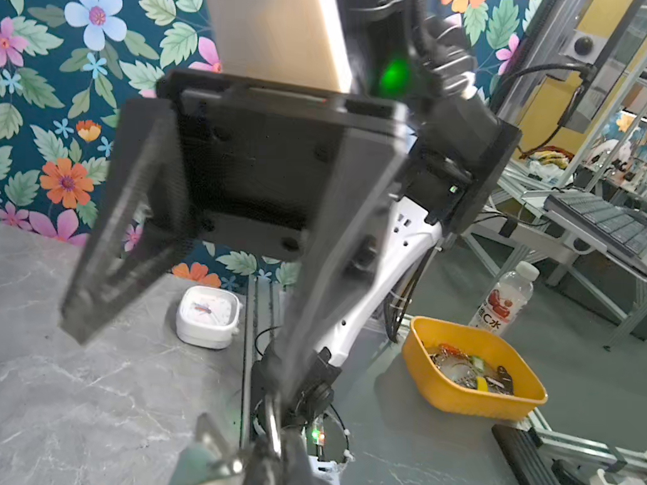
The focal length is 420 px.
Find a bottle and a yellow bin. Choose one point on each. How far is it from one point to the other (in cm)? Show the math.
Bottle: pixel (508, 296), depth ≈ 86.5 cm
Yellow bin: pixel (433, 332), depth ≈ 79.8 cm
Difference in the image plane ≈ 18.8 cm
Depth difference = 86.5 − 79.8 = 6.7 cm
Total distance = √(difference in the image plane² + depth difference²) = √(18.8² + 6.7²) = 20.0 cm
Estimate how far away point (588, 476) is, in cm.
70.3
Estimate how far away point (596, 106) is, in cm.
62.3
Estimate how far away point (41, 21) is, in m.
0.625
